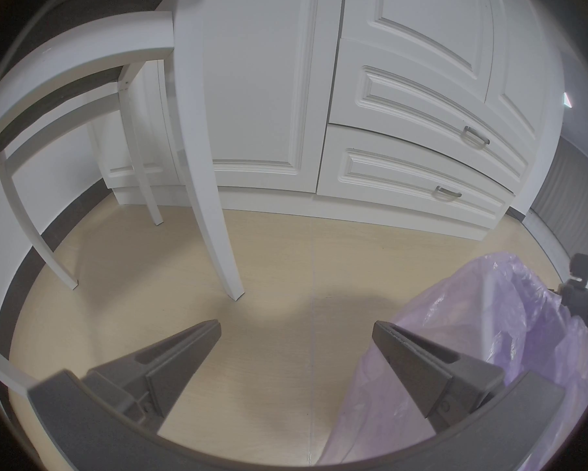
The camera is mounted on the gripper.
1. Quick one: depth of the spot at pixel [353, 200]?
The spot at pixel [353, 200] sits about 46.0 centimeters away.
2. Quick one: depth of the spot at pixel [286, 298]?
The spot at pixel [286, 298] sits about 31.0 centimeters away.
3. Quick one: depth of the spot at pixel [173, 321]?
The spot at pixel [173, 321] sits about 24.7 centimeters away.
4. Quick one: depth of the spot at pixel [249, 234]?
The spot at pixel [249, 234] sits about 43.7 centimeters away.
